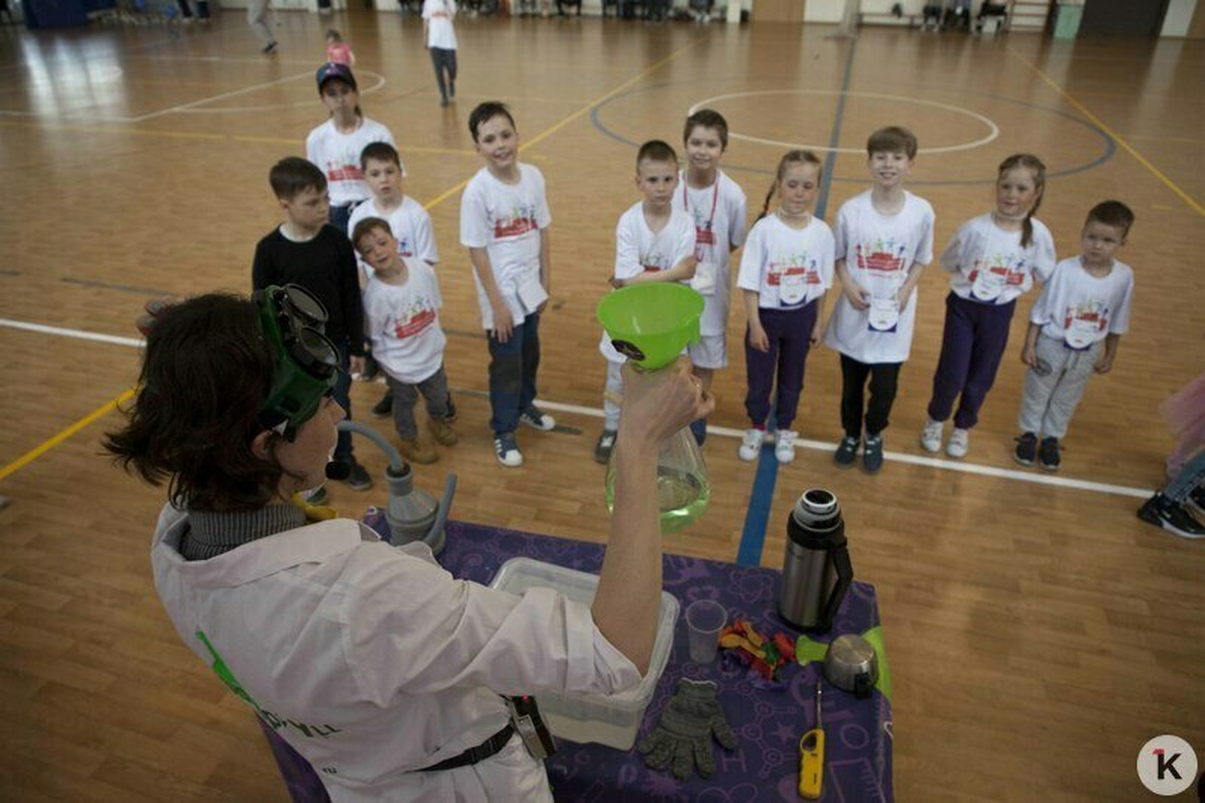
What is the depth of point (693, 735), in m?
1.904
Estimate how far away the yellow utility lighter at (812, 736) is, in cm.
182.6
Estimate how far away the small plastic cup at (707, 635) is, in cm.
213.1
